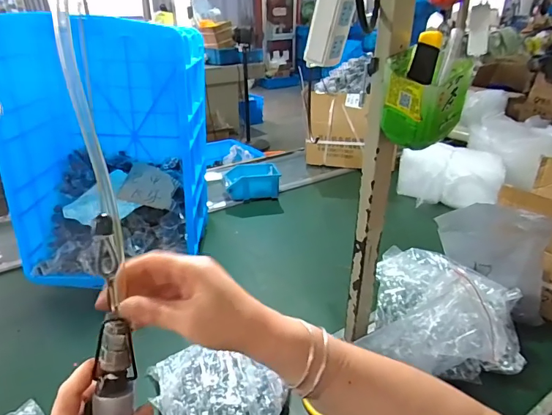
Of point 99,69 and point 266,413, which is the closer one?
point 266,413

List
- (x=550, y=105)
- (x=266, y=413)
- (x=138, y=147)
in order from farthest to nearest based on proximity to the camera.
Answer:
(x=550, y=105) → (x=138, y=147) → (x=266, y=413)

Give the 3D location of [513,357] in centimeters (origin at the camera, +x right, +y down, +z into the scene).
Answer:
(41.5, 26.2, 71.3)

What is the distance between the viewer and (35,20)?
0.863 metres

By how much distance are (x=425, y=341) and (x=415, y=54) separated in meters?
0.441

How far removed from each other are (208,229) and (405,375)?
0.869 m

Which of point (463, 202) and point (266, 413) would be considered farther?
point (463, 202)

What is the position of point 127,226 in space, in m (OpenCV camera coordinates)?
(-0.357, 0.047, 0.974)

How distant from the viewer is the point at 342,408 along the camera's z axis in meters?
0.339

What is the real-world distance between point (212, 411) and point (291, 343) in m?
0.357

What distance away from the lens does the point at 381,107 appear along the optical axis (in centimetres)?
55.0

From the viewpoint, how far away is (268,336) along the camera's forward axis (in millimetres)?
321

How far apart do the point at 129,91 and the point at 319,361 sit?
0.911 m

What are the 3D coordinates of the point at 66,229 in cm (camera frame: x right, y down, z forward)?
(-47.8, 5.0, 92.8)

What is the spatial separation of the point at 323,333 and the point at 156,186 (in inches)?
29.18

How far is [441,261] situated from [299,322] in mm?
590

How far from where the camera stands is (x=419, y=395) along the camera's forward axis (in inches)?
13.73

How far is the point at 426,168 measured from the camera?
4.257ft

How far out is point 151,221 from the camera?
38.50 inches

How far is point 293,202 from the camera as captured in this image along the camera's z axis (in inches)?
51.41

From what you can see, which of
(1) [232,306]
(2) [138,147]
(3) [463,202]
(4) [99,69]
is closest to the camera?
(1) [232,306]

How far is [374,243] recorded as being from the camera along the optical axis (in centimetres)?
66.8

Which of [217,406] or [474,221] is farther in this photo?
[474,221]
